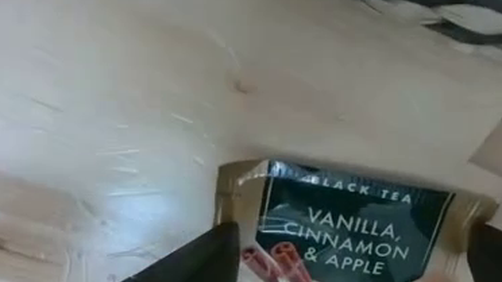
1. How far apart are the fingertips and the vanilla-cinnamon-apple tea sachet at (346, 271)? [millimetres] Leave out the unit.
9
